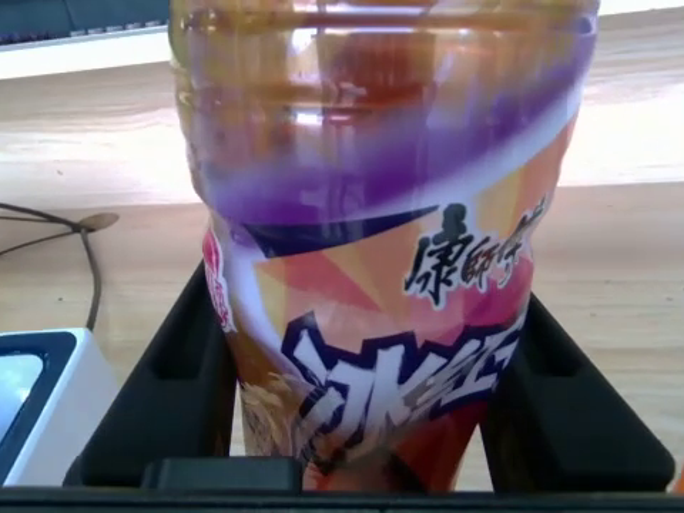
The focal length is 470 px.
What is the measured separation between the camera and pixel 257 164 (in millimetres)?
62

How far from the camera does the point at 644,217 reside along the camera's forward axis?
1.250 feet

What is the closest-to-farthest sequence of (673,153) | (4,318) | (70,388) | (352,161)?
(352,161), (70,388), (4,318), (673,153)

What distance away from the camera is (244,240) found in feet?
0.23

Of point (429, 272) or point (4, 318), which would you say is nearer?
point (429, 272)

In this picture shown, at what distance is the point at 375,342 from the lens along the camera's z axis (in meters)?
0.07

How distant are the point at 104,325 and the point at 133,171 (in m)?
0.22

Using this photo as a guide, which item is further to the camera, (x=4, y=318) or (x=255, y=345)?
(x=4, y=318)

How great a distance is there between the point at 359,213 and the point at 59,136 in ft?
1.76

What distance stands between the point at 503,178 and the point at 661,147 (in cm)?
43.4

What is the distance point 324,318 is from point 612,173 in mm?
438

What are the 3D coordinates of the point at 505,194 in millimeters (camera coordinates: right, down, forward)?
(22, -9, 66)

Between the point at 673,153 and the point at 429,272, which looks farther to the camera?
the point at 673,153

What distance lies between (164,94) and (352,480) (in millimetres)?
449

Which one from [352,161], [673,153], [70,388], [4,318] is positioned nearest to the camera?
[352,161]

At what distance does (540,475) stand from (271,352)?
4.5 centimetres

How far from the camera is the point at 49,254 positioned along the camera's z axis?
1.448ft

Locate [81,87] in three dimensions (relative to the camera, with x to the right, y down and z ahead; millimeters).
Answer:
(-264, -171, 452)

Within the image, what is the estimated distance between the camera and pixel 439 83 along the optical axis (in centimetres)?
5.6

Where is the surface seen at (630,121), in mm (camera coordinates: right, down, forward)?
(240, -113, 401)

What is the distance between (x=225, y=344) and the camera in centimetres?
8.8

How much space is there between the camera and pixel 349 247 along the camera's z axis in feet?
0.21

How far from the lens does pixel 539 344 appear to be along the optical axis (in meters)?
0.09
